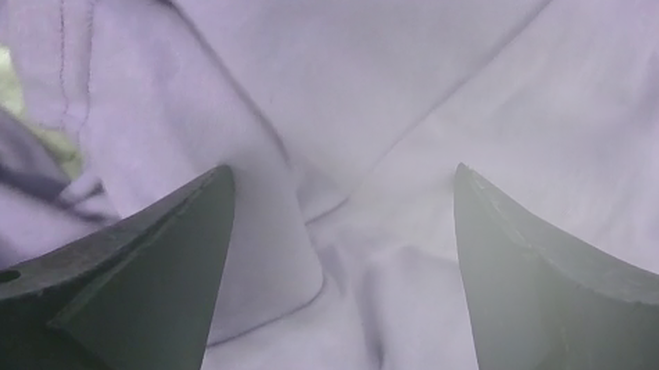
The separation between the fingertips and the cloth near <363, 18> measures 44 millimeters.
